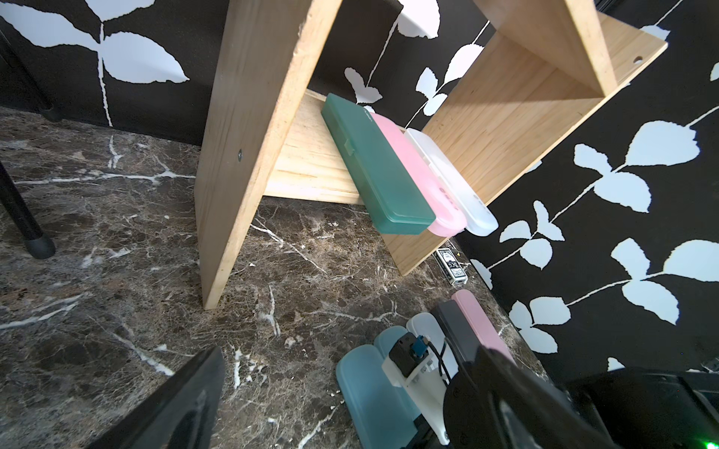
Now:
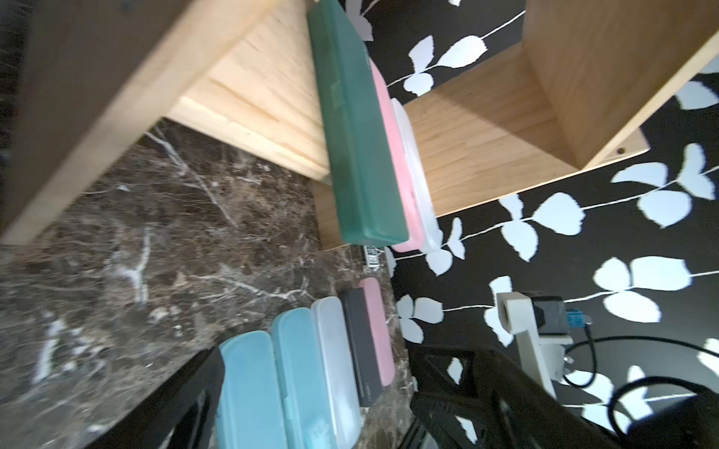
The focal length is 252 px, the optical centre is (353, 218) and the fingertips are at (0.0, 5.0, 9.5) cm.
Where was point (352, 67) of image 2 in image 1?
[355, 127]
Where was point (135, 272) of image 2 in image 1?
[270, 315]
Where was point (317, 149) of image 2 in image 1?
[346, 184]
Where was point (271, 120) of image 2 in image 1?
[312, 178]
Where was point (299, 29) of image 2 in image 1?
[318, 123]
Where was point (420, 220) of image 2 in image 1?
[458, 206]
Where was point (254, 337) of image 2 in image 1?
[360, 352]
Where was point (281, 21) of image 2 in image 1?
[306, 125]
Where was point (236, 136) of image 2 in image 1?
[296, 192]
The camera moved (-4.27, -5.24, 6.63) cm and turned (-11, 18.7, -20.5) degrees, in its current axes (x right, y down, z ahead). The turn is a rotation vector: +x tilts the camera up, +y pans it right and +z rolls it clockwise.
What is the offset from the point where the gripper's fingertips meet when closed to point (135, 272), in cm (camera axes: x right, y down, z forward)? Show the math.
In image 1: (270, 315)
Lens distortion: small, but non-square pixels can throw off triangulation
Estimated depth ≈ 24.2 cm
Right of the camera ≈ -20.9 cm
Down from the camera ≈ 4.9 cm
From the fingertips = (right, down, depth) - fingertips = (-20.9, 4.9, 24.2) - (0.0, 5.0, 9.5) = (-20.9, -0.1, 14.7) cm
Between the fingers? no
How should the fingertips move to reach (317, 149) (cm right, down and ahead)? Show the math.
In image 1: (346, 184)
Lens distortion: small
With the camera's turn undone = (346, 184) rotated by (11, -18.7, 20.5) degrees = (283, 114)
Disparity in y = 114 - 149 = -35 px
Pixels from centre = 114 - 218 = -104 px
Depth = (focal length * move down - pixels from centre * move ahead) / disparity = (252 * (-5.24) - (-104) * 6.63) / (-35) = (-1320.48 - (-689.52)) / (-35) = -630.96 / (-35) = 18.0 cm
Right of the camera ≈ -2.5 cm
Down from the camera ≈ -4.6 cm
From the fingertips = (right, down, depth) - fingertips = (-2.5, -4.6, 18.0) - (0.0, 5.0, 9.5) = (-2.5, -9.6, 8.5) cm
Between the fingers? no
